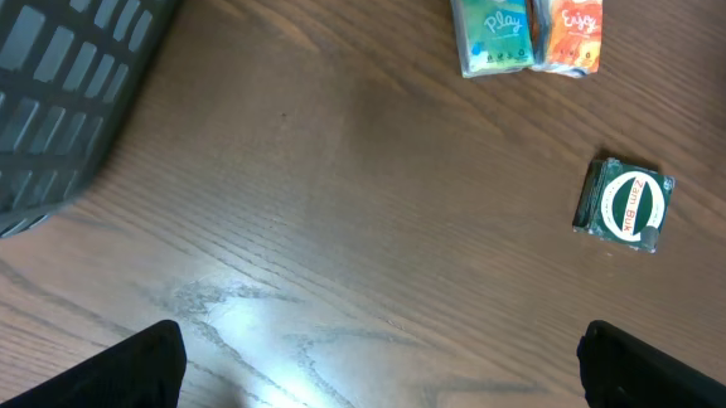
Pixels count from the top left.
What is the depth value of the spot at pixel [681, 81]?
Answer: 34.1 centimetres.
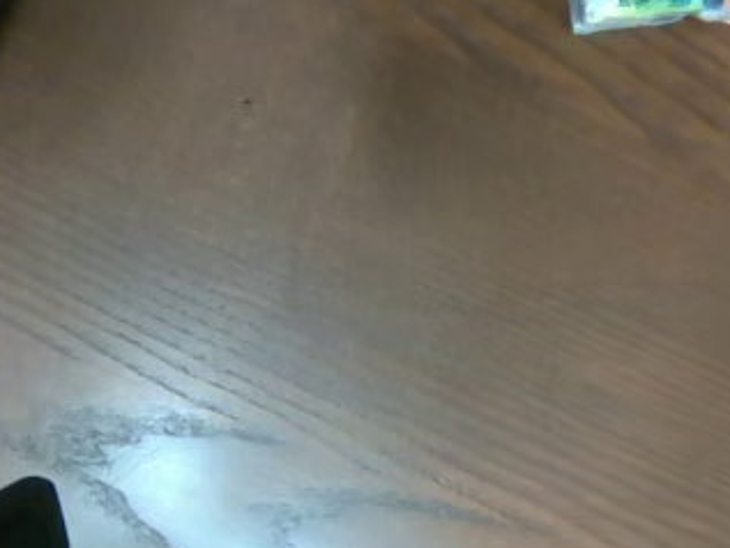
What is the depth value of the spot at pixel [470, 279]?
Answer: 32.6 centimetres.
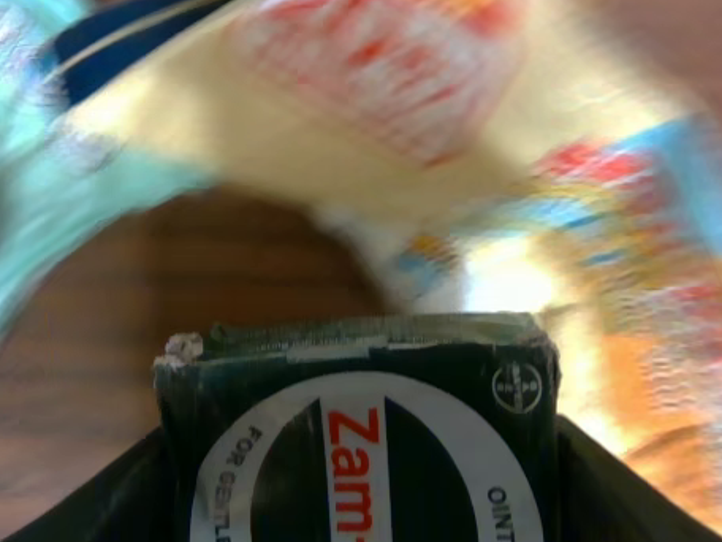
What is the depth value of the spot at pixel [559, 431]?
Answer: 8.2 centimetres.
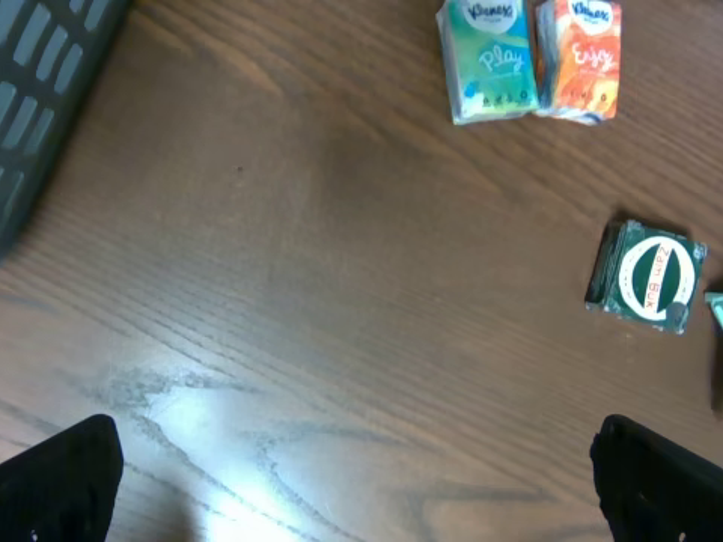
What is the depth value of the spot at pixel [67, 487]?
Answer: 7.8 centimetres.
